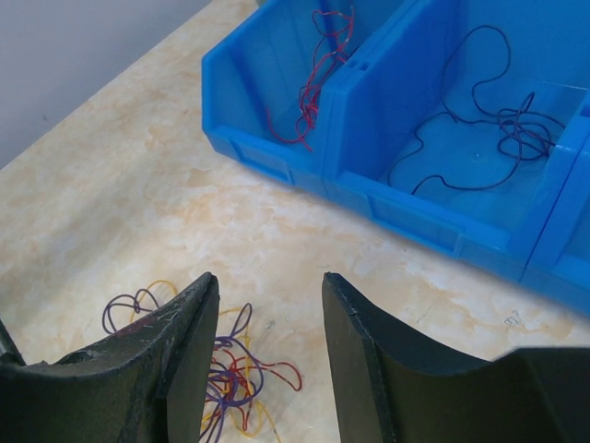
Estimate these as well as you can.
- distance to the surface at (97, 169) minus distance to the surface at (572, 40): 164mm
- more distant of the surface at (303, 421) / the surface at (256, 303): the surface at (256, 303)
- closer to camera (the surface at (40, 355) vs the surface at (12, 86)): the surface at (40, 355)
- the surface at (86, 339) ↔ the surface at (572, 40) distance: 496mm
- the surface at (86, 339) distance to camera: 353mm
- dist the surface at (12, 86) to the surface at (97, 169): 233mm
